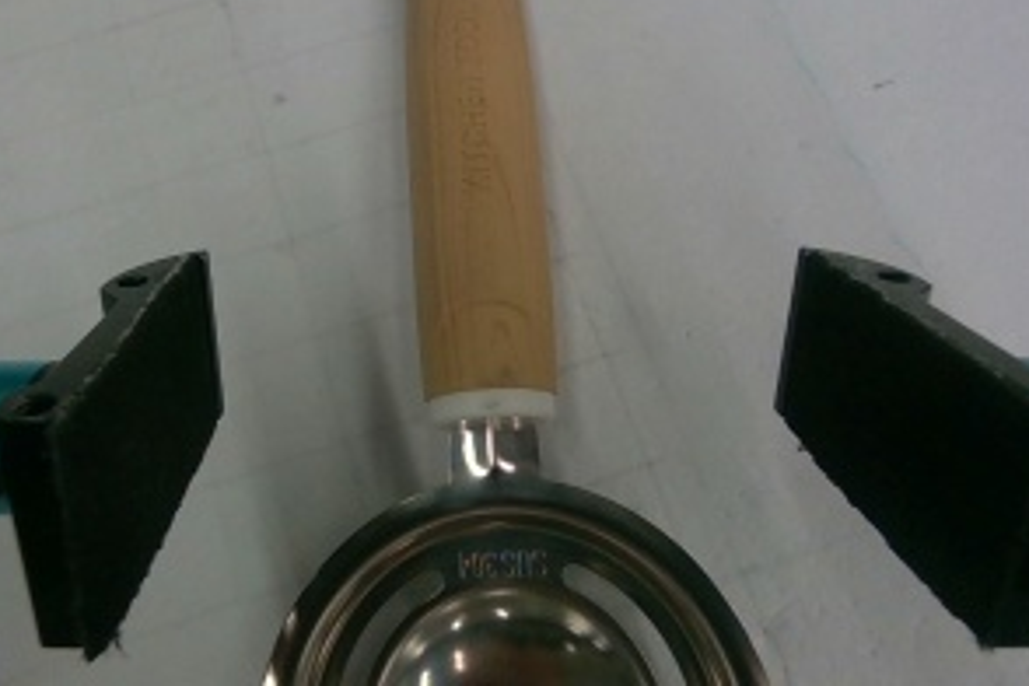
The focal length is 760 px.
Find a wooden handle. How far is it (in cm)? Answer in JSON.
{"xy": [484, 288], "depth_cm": 11.9}
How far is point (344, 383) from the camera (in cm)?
13.6
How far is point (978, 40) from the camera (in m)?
0.152
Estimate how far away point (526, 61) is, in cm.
14.0
